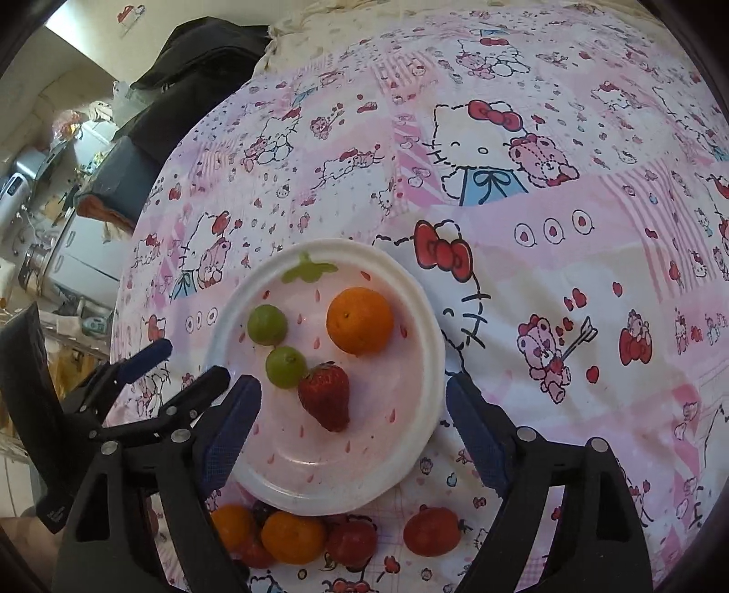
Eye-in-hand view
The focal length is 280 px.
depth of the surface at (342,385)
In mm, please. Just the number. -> 168
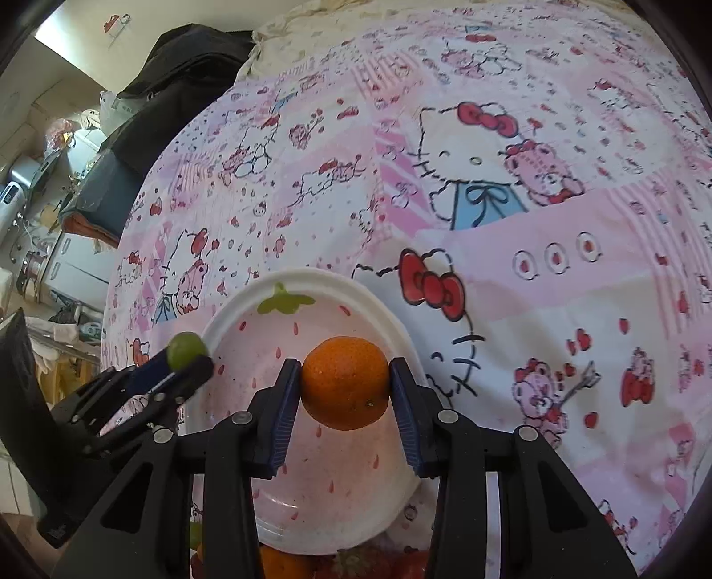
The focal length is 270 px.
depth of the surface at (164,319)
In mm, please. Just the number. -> 256
